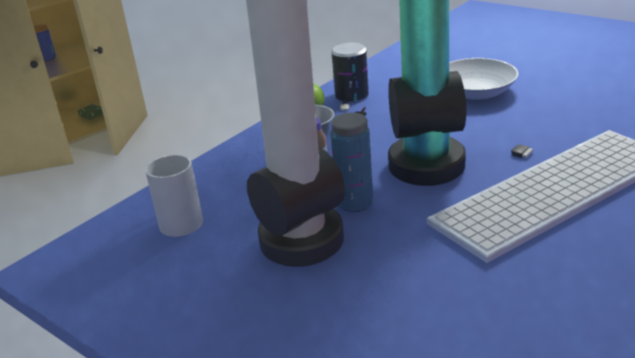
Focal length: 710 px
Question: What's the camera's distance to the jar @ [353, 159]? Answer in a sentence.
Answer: The camera sees the jar @ [353, 159] at a depth of 1102 mm.

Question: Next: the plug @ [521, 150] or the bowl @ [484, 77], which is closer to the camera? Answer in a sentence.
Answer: Measured from the camera, the closer of the plug @ [521, 150] and the bowl @ [484, 77] is the plug.

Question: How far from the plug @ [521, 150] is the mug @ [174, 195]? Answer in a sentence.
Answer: In the real scene, the mug @ [174, 195] and the plug @ [521, 150] are separated by 607 mm, point to point.

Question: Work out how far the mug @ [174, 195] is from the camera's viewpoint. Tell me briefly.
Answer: The camera depth at the mug @ [174, 195] is 1105 mm.

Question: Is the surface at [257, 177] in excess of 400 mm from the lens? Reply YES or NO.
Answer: YES

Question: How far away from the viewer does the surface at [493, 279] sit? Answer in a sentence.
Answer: The surface at [493, 279] lies at roughly 985 mm from the camera.

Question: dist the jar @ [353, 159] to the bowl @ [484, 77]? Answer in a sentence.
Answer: Taking depth into account, the jar @ [353, 159] and the bowl @ [484, 77] are 573 mm apart.

